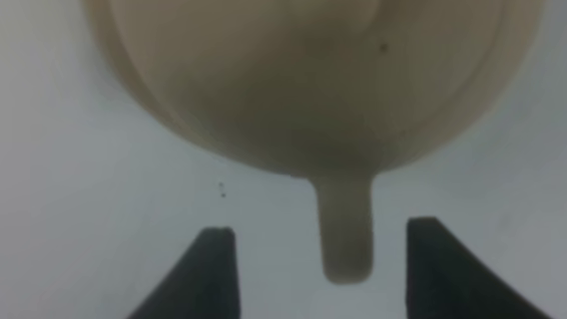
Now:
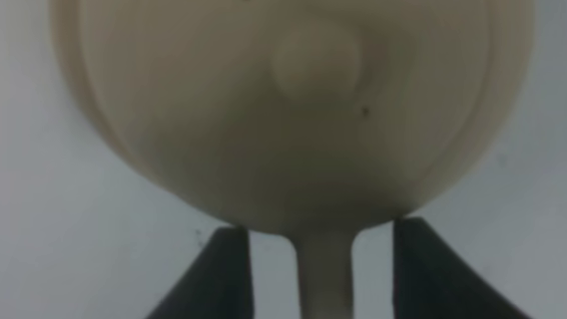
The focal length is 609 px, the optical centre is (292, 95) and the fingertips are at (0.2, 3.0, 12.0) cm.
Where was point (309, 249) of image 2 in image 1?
[327, 190]
